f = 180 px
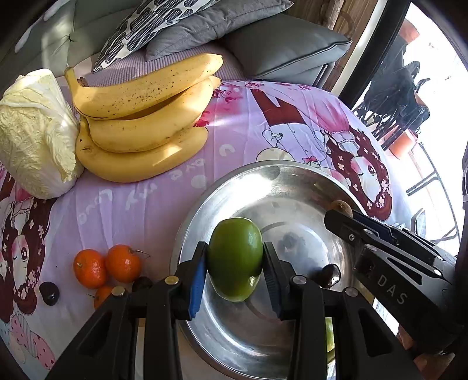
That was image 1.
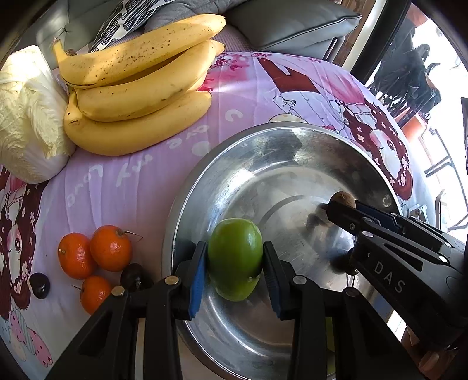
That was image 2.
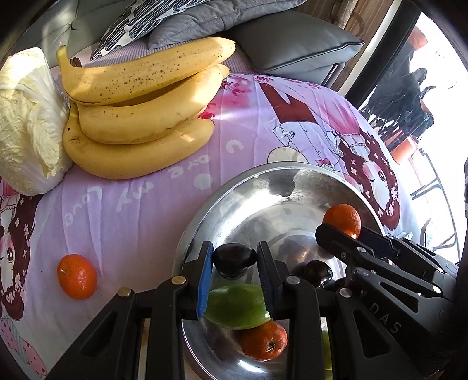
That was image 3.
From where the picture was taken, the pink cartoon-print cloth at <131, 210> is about 5.9 inches away.
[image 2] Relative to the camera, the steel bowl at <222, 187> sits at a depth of 5.5 inches.
